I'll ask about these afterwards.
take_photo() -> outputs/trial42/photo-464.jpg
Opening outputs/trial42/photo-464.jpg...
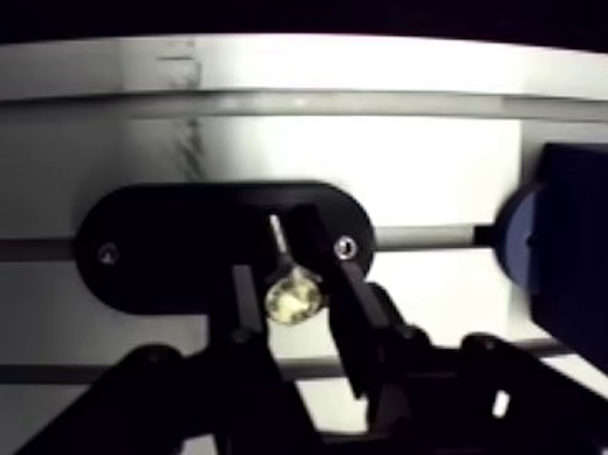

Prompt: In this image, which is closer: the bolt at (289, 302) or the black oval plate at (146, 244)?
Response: The bolt

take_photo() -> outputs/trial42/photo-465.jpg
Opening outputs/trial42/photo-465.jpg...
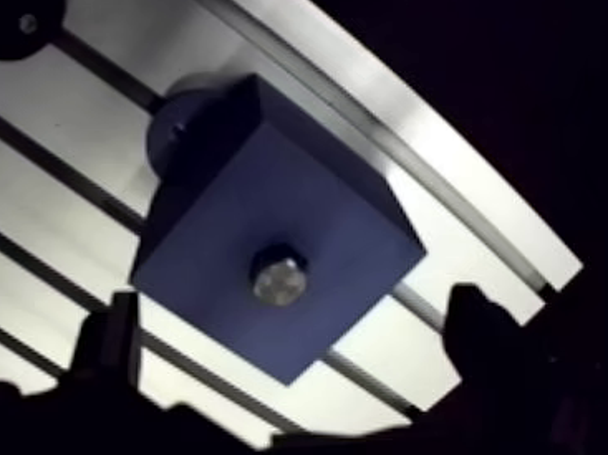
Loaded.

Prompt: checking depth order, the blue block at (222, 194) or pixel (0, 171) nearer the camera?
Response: The blue block at (222, 194)

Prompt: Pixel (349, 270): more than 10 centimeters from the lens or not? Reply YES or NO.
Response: YES

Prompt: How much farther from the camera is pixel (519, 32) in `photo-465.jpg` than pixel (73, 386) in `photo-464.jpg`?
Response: 89.0 centimeters

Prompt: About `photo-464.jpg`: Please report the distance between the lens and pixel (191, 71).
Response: 21.0 centimeters

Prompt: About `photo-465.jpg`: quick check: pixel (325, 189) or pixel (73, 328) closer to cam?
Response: Pixel (325, 189)

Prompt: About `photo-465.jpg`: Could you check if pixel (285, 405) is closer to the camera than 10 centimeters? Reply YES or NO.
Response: NO

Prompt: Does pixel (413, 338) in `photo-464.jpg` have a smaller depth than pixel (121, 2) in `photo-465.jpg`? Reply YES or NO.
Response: YES

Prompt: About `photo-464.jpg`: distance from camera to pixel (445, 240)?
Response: 24.7 centimeters

